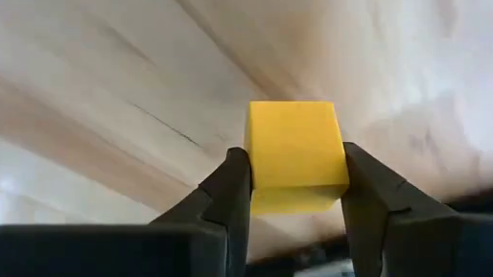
1. Find the true width of the yellow block.
Just about 29 mm.
2. How far back from the lens is the yellow block?
Looks like 94 mm.
